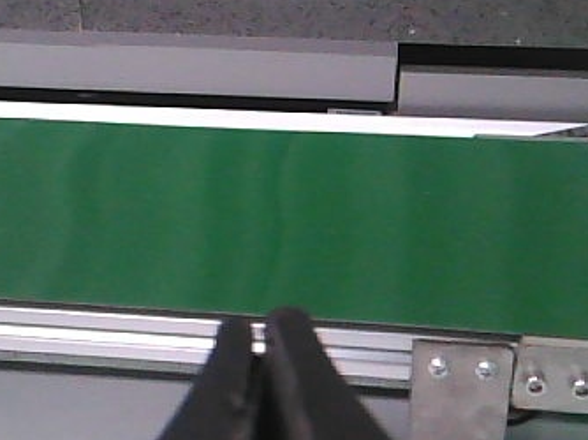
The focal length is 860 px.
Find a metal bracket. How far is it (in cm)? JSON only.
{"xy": [462, 379], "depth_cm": 29.9}
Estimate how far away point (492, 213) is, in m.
0.363
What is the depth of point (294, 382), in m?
0.093
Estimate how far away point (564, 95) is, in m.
0.601
